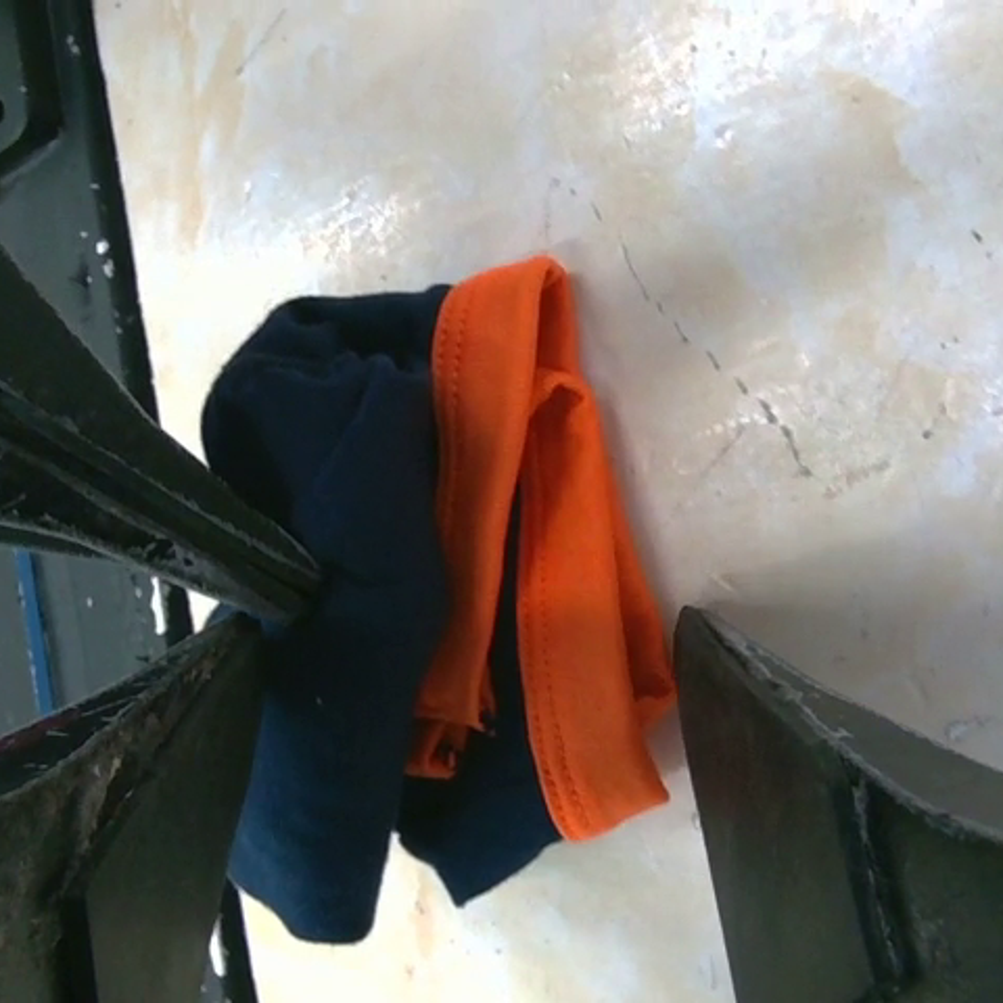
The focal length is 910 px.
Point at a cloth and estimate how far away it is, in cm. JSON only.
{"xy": [400, 416], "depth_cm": 14.0}
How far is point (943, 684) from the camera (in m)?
0.13
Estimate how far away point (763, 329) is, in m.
0.14
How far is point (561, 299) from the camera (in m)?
0.16
